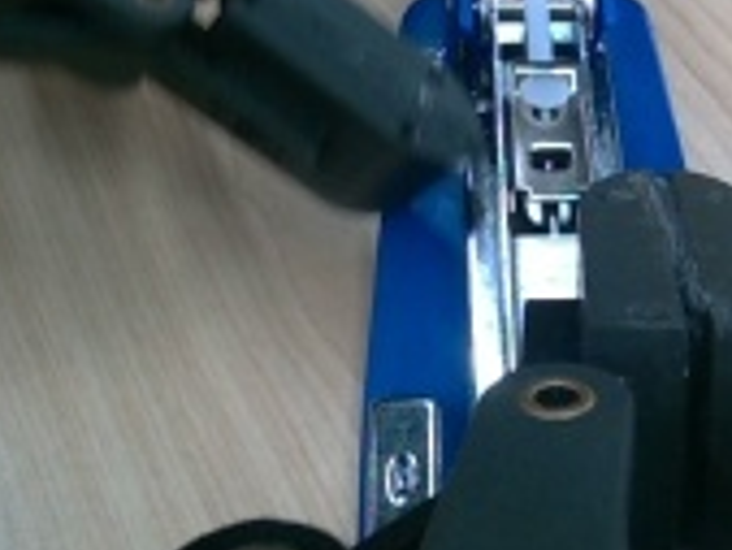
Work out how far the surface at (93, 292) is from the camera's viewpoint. approx. 17.0 centimeters
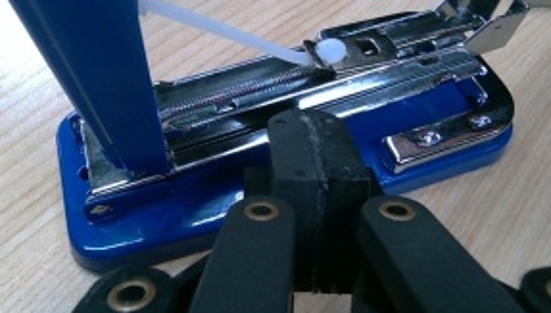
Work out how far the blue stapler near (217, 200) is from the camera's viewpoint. approx. 10.6 centimeters
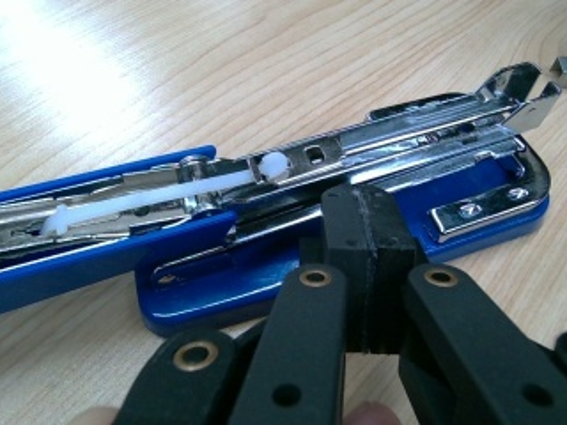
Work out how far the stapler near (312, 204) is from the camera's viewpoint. approx. 10.5 centimeters
